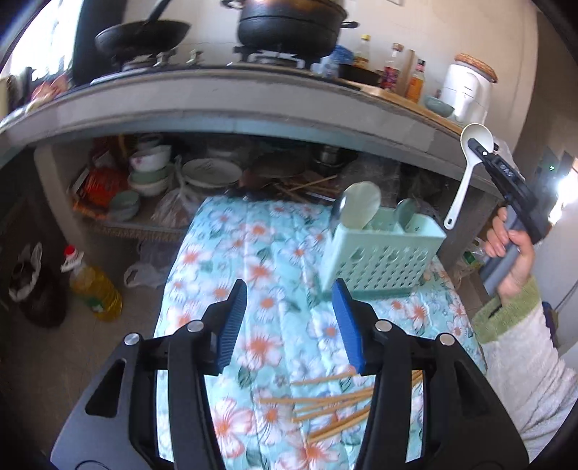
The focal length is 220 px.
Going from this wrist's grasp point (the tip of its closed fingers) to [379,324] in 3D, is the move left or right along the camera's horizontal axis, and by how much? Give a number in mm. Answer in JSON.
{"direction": "right", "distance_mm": 34}

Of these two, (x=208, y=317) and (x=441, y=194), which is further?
(x=441, y=194)

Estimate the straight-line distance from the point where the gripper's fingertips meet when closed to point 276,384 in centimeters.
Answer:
18.7

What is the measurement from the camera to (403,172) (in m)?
0.793

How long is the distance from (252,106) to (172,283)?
1.017 ft

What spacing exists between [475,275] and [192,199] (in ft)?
6.085

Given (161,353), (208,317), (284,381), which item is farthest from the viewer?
(284,381)

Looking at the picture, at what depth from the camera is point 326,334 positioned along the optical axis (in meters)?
0.298

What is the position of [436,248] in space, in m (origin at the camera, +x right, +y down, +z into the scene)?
(0.235, 0.029, 0.302)

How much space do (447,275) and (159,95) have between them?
71.5 centimetres

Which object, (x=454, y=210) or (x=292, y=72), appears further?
(x=292, y=72)

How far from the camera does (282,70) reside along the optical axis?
1.226 feet

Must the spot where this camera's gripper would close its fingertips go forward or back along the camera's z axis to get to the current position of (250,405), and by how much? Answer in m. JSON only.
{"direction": "forward", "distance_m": 0.067}

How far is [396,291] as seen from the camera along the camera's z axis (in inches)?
14.18

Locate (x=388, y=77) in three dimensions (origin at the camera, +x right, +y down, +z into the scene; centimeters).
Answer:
(35.3, -55.1, 60.7)

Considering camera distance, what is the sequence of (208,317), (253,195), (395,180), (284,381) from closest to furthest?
(208,317) → (284,381) → (253,195) → (395,180)

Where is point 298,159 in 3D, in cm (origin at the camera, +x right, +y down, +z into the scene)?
(3.0, -25.0, 75.4)

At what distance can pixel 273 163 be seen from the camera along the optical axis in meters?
0.685

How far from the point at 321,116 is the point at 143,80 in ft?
1.039

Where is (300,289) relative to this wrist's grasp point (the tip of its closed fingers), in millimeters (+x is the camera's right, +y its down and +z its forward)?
(17, 62, 226)

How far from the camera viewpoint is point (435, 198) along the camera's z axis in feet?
2.430

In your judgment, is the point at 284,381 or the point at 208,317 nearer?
the point at 208,317

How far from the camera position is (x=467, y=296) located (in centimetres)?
105.4

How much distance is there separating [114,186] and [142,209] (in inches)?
6.26

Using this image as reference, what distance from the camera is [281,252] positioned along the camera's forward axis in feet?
1.327

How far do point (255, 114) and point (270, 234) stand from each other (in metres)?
0.226

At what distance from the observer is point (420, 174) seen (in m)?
0.722
